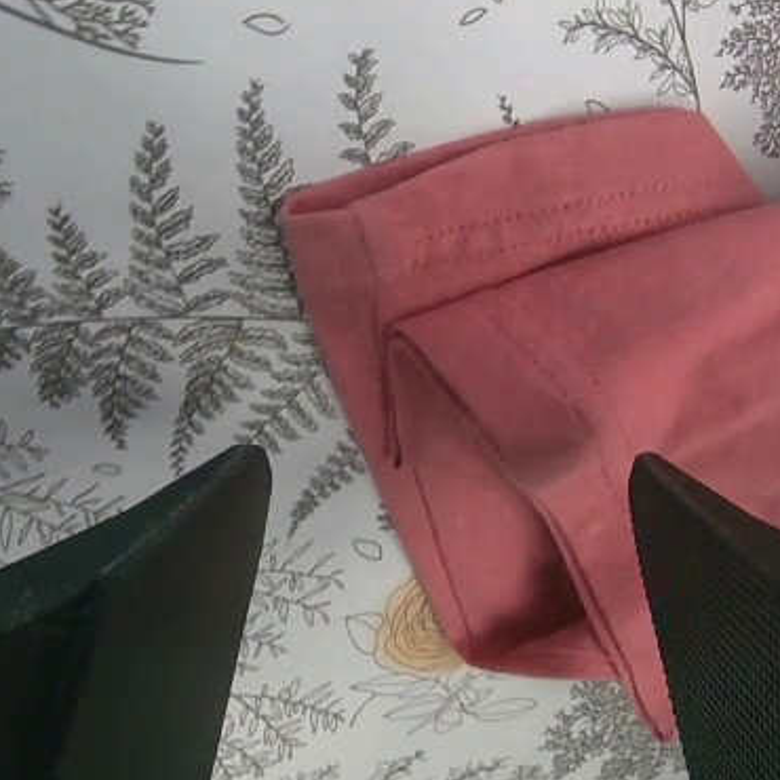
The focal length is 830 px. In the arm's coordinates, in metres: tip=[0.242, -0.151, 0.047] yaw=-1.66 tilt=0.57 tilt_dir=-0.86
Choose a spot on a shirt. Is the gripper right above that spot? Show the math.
Shirt: at (509, 466)
Going straight down, the gripper lands at: (393, 405)
Gap right in the picture ≈ 0.013 m
Gap up in the picture ≈ -0.004 m
Picture right, in the arm's axes = (cos(yaw), sin(yaw)) = (cos(-1.66), sin(-1.66)) = (-0.089, -0.996)
Picture up, in the arm's axes = (-sin(yaw), cos(yaw)) = (0.996, -0.089)
Move = gap right × picture right + gap up × picture up = 0.013 × (-0.089, -0.996) + (-0.004) × (0.996, -0.089) = (-0.005, -0.013) m
Target = tip + move = (0.242, -0.151) + (-0.005, -0.013) = (0.237, -0.164) m
Distance to move = √((-0.005)² + (-0.013)²) = 0.014 m
Lined up (within 0.02 m)? 0.014 < 0.02, so yes
